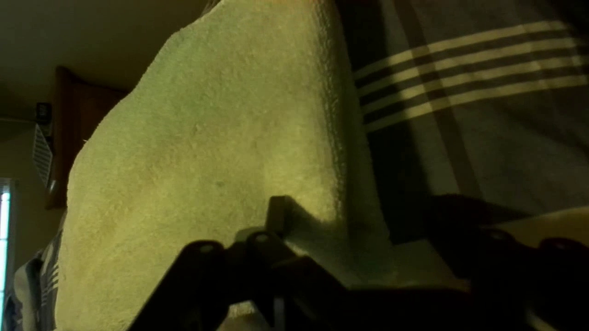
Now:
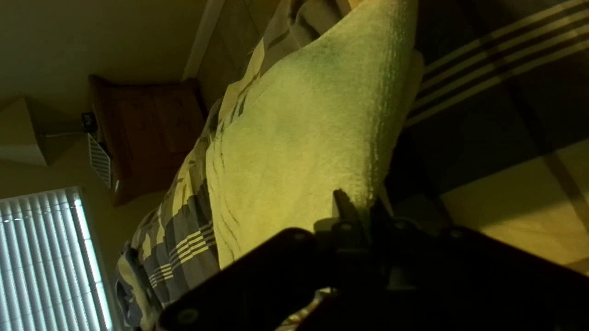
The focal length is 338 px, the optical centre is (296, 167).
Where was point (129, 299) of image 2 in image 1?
[18, 320]
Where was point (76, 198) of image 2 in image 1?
[5, 192]
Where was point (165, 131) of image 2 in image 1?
hidden
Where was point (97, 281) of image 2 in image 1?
[1, 290]
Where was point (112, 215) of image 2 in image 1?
[41, 218]
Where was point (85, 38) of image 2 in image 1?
[60, 27]
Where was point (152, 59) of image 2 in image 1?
[130, 65]
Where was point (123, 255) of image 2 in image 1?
[23, 267]
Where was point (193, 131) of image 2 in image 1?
hidden
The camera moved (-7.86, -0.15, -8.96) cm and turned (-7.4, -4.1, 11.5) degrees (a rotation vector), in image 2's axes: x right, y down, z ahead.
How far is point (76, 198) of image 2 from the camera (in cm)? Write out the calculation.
Match in image 1: (5, 192)
Lens distortion: small
With the camera's turn undone = (5, 192) rotated by (7.4, 4.1, -11.5) degrees = (53, 200)
Parallax in x = 53 - 76 = -23 px
Pixels from centre = 53 - 296 = -243 px
Depth = (focal length * move right - pixels from centre * move ahead) / parallax = (338 * (-7.86) - (-243) * (-8.96)) / (-23) = (-2656.68 - 2177.28) / (-23) = -4833.96 / (-23) = 210.2 cm
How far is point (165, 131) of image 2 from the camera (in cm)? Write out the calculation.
Match in image 1: hidden, so can't triangulate
Depth ≈ 205.0 cm
